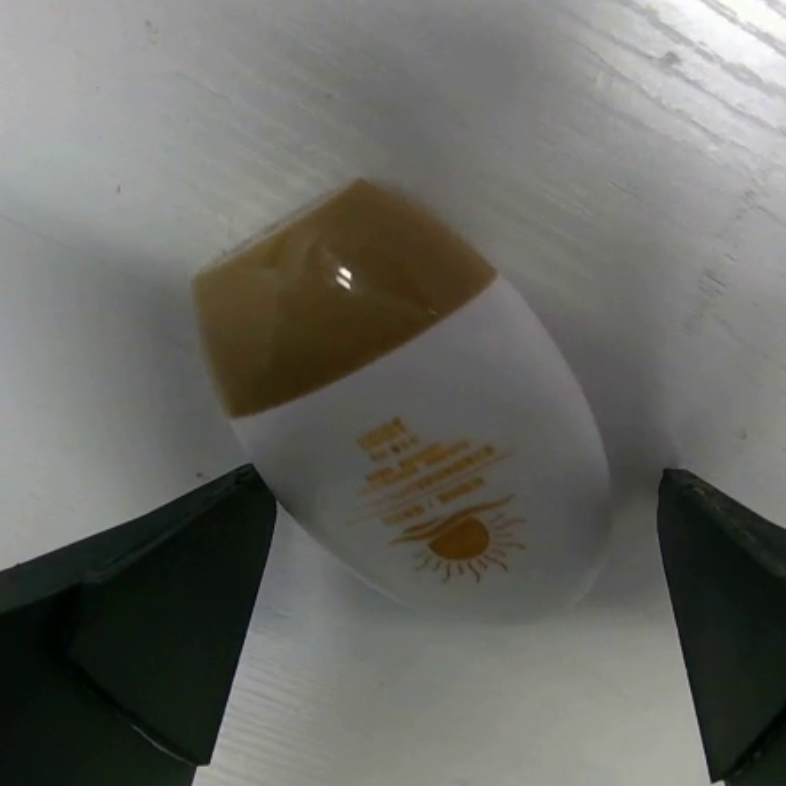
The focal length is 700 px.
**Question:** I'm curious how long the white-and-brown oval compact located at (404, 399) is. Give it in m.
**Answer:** 0.10 m

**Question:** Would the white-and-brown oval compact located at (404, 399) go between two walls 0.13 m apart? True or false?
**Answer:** true

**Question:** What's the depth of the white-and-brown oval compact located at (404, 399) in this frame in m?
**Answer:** 0.12 m

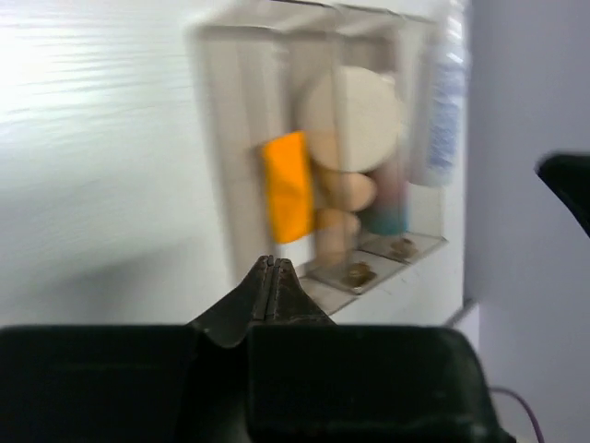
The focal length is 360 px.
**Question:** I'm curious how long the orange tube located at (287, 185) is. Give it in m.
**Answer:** 0.09 m

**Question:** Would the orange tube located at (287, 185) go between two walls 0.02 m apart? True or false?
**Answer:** false

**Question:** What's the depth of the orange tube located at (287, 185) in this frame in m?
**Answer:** 0.30 m

